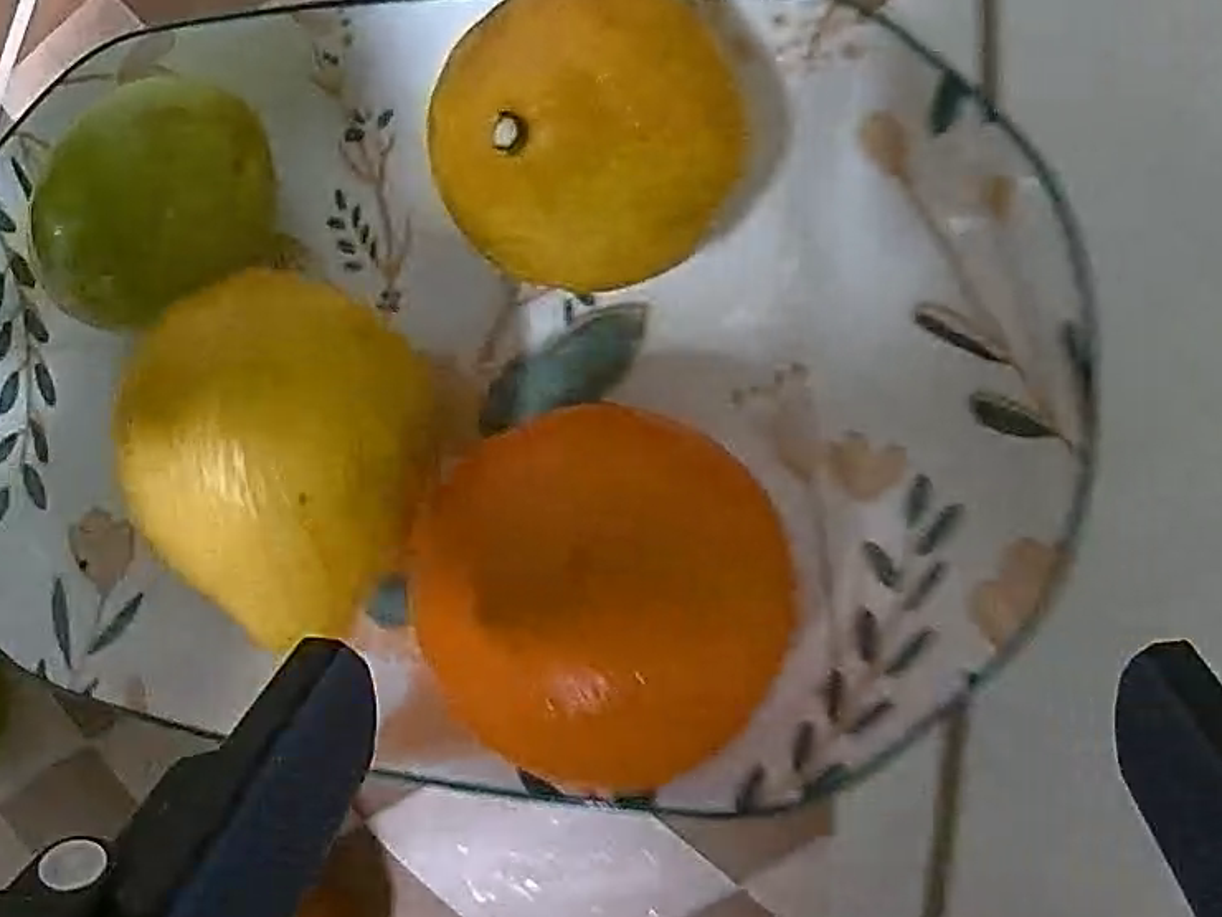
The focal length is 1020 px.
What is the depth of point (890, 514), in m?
0.190
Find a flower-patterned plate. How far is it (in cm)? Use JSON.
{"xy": [880, 327], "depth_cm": 19.7}
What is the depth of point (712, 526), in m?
0.152
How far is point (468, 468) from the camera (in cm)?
16.1
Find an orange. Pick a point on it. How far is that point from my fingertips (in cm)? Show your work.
Where the fingertips would meet: pixel (750, 654), depth ≈ 12.9 cm
Orange: pixel (596, 565), depth ≈ 14.6 cm
Forward = object depth - fingertip depth = 14.6 - 12.9 = 1.7 cm
Right of the fingertips ≈ -2.2 cm
Down from the fingertips ≈ -0.8 cm
Distance = sqrt(forward^2 + right^2 + down^2) = sqrt(1.7^2 + (-2.2)^2 + (-0.8)^2) = 2.9 cm
